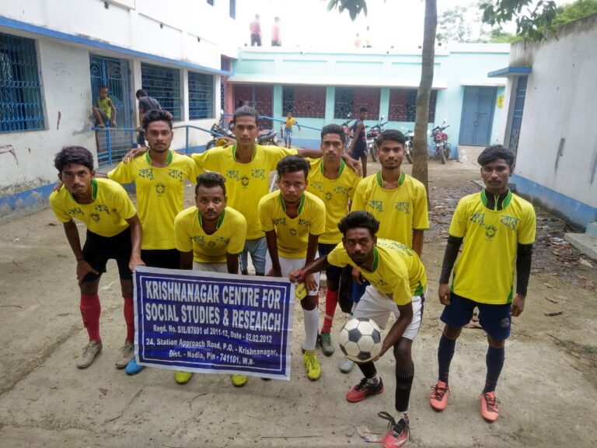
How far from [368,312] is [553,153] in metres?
6.98

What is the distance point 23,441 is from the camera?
246 centimetres

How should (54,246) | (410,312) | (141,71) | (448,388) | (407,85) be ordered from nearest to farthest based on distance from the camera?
(410,312), (448,388), (54,246), (141,71), (407,85)

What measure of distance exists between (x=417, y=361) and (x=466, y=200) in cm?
140

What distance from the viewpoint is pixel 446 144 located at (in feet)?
52.7

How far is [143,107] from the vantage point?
6992 millimetres

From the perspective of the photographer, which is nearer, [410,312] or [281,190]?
[410,312]

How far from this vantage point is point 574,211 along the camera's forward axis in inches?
276

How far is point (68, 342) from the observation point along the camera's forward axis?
11.4 feet

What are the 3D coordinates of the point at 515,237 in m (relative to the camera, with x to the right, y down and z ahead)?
(1.33, 0.08, 2.60)

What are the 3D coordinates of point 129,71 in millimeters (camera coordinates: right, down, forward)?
(-4070, -3677, 10242)

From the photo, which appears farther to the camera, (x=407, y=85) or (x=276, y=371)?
(x=407, y=85)

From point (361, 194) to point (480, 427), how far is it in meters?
1.69

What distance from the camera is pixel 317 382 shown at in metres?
3.09

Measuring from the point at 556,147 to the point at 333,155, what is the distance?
6.48 metres

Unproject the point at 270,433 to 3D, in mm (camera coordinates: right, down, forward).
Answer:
(-171, 1264, 2566)

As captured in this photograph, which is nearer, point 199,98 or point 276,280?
point 276,280

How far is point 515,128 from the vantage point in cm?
1062

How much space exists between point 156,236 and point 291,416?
1590 millimetres

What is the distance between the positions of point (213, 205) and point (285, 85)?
16.4 m

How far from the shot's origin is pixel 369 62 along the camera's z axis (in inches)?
676

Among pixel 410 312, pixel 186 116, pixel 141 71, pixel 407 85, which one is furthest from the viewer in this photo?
pixel 407 85

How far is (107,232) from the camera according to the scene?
3098mm
